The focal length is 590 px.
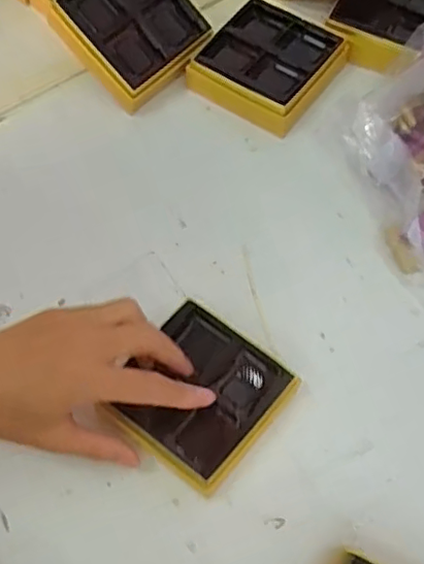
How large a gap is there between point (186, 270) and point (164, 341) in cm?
11.0

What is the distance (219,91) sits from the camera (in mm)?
523

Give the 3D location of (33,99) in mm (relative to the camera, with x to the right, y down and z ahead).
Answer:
(-156, -152, 544)

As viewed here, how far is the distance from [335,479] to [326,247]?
176 mm

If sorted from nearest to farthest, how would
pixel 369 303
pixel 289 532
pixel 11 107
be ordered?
pixel 289 532, pixel 369 303, pixel 11 107

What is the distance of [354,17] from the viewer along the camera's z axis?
57.5cm

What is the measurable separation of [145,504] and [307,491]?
0.106 meters

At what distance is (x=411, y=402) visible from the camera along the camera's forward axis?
1.309ft

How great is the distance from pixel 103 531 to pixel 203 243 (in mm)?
229

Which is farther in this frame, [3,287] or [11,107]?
[11,107]

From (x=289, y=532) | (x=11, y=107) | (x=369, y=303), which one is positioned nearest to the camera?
(x=289, y=532)

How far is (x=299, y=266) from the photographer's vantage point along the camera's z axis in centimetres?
45.1

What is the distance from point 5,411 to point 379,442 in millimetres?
240

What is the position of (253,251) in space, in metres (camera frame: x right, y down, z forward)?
(0.031, -0.020, 0.462)

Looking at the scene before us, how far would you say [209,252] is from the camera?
463mm

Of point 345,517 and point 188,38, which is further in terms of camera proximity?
point 188,38

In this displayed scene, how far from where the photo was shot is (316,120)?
52.3 cm

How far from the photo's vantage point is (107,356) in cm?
33.7

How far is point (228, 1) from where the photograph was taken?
607 mm

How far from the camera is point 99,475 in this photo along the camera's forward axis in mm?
367

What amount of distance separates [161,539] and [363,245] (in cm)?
26.2

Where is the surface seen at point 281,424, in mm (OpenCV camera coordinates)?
(47, 98, 391)
